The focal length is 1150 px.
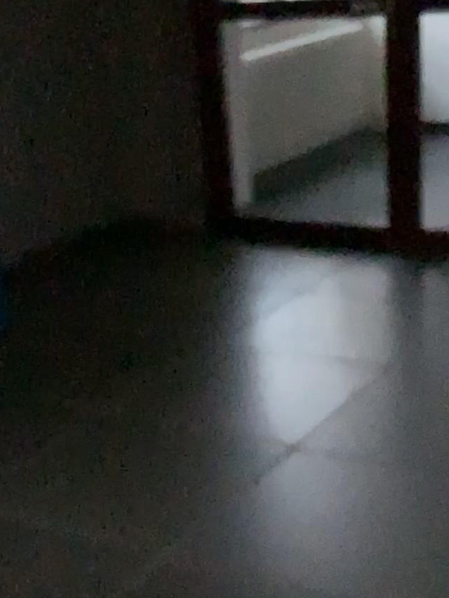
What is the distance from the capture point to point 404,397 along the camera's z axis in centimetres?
365

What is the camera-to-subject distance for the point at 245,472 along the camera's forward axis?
326 centimetres

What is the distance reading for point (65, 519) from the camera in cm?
309

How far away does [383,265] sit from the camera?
5.01m

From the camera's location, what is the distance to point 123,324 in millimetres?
4558

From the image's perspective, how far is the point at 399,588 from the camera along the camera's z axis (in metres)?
2.62

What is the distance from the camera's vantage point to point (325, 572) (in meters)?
2.72

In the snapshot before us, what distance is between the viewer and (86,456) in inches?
136

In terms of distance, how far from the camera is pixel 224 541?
115 inches
